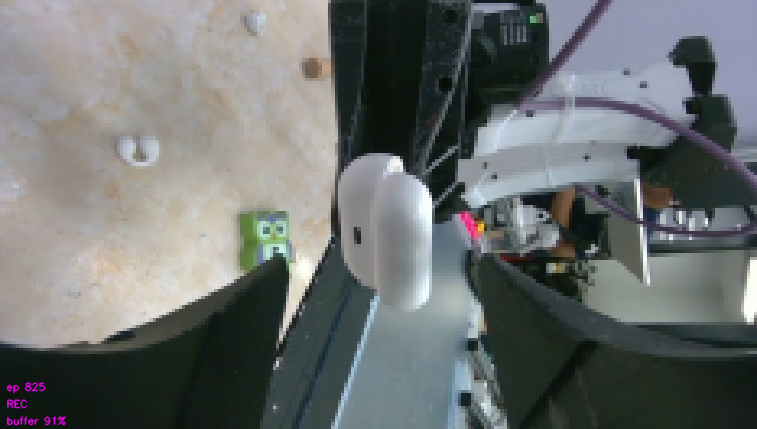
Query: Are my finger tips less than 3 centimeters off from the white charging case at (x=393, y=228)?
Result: yes
